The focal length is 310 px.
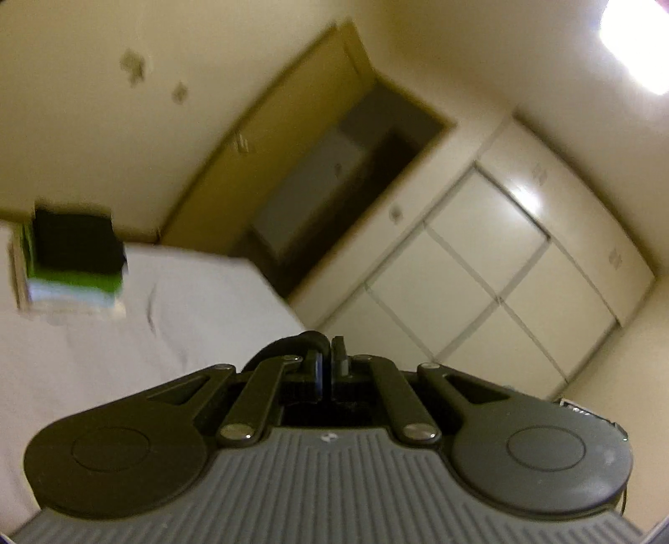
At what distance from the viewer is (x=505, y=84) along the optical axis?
5.753ft

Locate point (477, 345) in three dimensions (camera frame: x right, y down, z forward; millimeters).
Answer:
(993, 520, 1921)

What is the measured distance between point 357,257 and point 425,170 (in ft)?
2.654

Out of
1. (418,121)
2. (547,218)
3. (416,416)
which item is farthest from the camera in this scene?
(418,121)

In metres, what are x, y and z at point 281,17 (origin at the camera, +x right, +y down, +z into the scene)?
(-0.263, -1.351, 1.281)

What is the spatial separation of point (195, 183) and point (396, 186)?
1.376m

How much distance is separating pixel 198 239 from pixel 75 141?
3.704ft

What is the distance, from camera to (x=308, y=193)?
8.285 feet

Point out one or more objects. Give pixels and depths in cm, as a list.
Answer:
- open doorway [356,176]: 243.1 cm
- bed [188,301]: 101.9 cm

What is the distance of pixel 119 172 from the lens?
130.8 centimetres

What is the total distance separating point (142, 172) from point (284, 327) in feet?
3.695

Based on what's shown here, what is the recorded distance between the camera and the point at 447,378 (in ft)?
0.284

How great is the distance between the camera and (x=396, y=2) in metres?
1.611

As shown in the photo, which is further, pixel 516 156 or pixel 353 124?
pixel 353 124

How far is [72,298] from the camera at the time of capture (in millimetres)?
543

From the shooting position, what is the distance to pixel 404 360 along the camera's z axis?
2084mm

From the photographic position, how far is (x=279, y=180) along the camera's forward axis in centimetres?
219.9

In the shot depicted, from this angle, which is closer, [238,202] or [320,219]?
[238,202]
